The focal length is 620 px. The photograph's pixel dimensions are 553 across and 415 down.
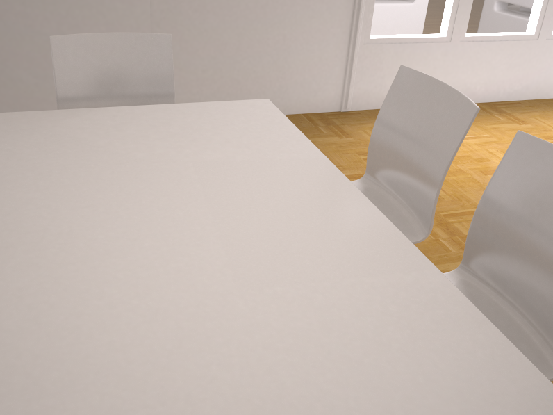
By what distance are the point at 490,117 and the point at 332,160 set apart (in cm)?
162

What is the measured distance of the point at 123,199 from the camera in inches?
65.7

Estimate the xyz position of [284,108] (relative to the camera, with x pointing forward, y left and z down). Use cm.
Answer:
(441, -6, -71)

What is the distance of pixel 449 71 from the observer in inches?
187

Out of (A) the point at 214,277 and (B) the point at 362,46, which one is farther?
(B) the point at 362,46

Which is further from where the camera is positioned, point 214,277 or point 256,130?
point 256,130

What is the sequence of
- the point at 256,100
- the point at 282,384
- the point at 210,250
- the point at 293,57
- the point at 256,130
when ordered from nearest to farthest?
the point at 282,384 → the point at 210,250 → the point at 256,130 → the point at 256,100 → the point at 293,57

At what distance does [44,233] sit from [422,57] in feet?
12.1

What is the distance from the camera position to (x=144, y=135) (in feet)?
6.81

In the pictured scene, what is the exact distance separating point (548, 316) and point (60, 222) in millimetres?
1297

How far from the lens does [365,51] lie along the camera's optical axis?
4.41m

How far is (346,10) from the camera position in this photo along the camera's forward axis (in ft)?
13.8

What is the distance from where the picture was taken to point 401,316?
1314mm

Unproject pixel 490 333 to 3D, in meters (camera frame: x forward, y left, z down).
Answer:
(1.29, -0.44, 0.26)

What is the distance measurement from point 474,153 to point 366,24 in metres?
1.17

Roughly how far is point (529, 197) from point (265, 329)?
35.8 inches

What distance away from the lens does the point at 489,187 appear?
1.83 meters

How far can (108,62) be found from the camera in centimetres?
245

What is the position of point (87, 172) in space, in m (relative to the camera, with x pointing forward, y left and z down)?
(1.80, 0.56, -0.10)

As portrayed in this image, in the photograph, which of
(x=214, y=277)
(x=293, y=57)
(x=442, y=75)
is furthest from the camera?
(x=442, y=75)

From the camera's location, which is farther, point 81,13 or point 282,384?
point 81,13

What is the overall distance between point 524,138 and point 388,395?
3.20 feet

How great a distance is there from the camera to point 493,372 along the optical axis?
3.90 feet
